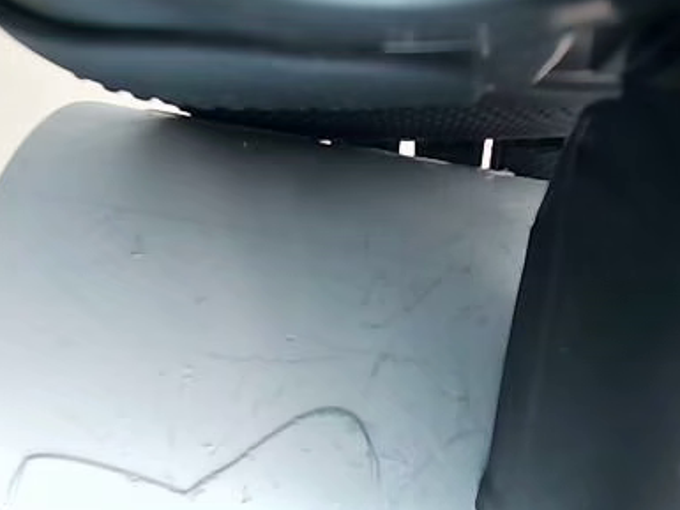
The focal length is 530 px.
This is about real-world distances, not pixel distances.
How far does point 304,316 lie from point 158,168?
1.25 inches

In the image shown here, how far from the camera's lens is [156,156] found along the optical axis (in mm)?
82

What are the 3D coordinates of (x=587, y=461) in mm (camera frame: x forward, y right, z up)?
(49, 24, -20)

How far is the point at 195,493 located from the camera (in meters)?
0.074

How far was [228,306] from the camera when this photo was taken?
7.3 cm

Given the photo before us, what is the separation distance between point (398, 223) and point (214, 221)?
2.6cm

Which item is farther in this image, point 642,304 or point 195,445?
point 195,445

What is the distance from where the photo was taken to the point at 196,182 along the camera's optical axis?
80mm

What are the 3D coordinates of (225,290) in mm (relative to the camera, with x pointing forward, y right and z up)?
(74, -16, -5)

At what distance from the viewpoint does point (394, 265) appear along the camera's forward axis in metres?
0.073

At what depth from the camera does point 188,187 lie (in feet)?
0.260

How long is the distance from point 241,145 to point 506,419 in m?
0.056

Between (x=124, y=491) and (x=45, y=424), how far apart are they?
1.4 cm

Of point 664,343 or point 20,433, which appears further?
point 20,433

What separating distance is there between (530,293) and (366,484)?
33 millimetres

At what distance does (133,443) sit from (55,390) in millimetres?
13

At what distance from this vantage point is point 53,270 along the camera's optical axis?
76mm

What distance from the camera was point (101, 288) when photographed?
0.075 meters

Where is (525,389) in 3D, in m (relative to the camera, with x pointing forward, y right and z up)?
(0.060, 0.022, -0.016)

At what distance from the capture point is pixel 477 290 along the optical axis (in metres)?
0.071

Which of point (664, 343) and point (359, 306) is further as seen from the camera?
point (359, 306)
